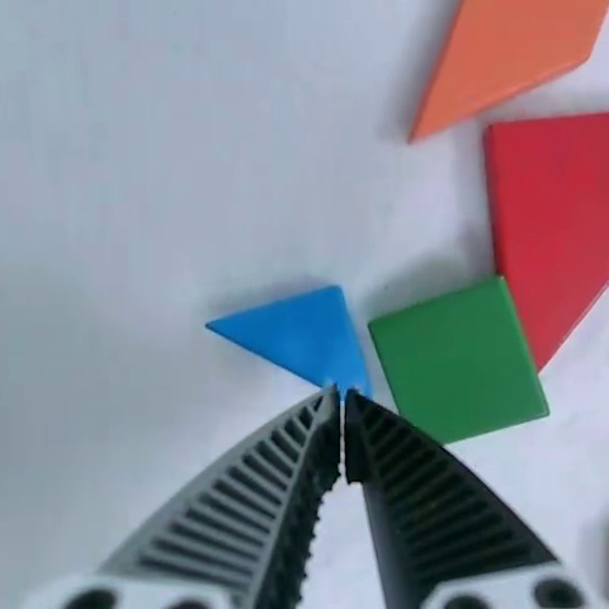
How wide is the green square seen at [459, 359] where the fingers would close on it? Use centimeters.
Around 3.3 cm

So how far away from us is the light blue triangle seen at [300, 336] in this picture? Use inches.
Around 5.3 in

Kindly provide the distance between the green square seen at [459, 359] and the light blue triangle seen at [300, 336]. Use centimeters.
Around 3.8 cm

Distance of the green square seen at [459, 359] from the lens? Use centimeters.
Around 13.4 cm

